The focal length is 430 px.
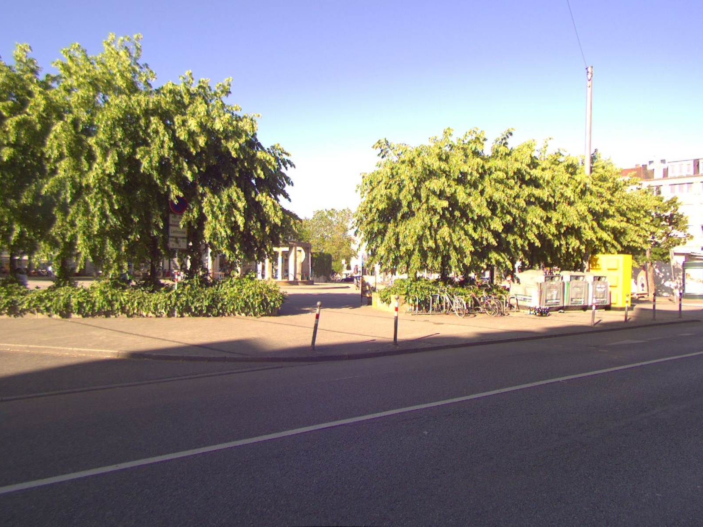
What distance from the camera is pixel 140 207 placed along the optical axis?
12.5m

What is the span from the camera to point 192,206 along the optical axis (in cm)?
1299

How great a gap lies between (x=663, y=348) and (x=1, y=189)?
16.3 metres

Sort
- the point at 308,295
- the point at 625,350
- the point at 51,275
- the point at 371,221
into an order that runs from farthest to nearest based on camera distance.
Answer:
the point at 308,295 → the point at 371,221 → the point at 51,275 → the point at 625,350

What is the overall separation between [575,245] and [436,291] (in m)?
8.56

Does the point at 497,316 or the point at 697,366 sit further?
the point at 497,316

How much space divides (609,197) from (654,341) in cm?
1309

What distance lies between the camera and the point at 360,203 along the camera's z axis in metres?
17.1

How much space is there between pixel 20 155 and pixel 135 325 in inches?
228

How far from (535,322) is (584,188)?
931cm

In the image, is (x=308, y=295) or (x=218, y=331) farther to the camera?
(x=308, y=295)

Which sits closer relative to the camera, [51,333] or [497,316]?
[51,333]

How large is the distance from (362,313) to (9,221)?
34.4 feet

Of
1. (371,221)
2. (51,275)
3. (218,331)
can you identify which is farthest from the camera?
(371,221)

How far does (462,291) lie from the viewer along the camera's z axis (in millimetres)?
16857

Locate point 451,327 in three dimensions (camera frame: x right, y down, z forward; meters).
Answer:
(2.71, 1.68, 11.91)

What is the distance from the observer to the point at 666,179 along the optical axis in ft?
228

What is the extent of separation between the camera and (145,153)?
38.8ft

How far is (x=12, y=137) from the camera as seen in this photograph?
11216 millimetres

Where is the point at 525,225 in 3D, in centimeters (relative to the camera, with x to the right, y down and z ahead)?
(715, -149, 1810)

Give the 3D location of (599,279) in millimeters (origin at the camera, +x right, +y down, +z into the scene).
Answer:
(10714, 689, 19063)

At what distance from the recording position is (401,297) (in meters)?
16.1

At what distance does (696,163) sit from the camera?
68.7m
